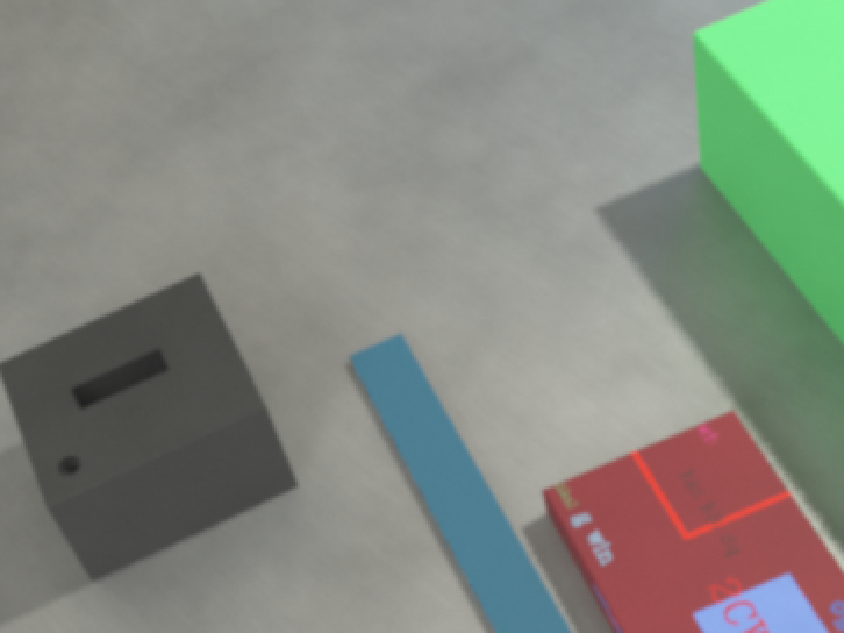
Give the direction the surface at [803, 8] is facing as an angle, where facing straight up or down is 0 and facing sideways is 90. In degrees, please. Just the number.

0

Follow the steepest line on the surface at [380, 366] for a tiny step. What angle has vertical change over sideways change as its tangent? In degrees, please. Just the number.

0

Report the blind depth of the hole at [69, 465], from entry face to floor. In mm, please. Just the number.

5

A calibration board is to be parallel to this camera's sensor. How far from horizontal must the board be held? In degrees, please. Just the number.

41

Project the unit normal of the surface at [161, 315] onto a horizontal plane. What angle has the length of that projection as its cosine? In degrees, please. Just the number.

90

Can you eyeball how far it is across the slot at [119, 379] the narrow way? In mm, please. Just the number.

10

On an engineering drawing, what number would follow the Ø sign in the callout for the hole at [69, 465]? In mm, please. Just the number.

8

